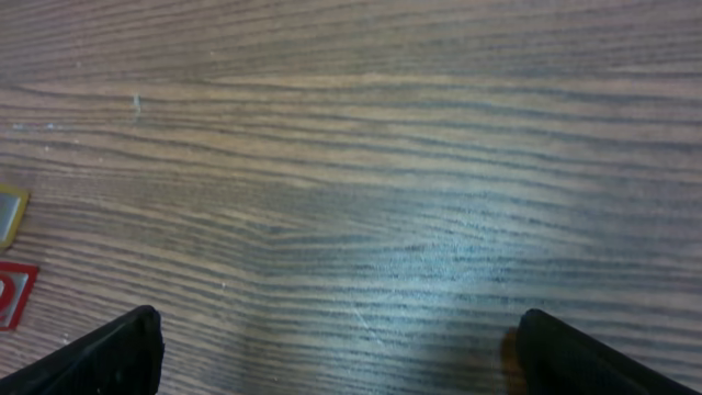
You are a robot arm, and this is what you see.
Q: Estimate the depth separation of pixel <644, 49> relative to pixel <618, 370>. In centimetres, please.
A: roughly 6.6 cm
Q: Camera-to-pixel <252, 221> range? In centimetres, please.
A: roughly 14.6 cm
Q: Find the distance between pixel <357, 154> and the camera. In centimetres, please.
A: roughly 14.5 cm
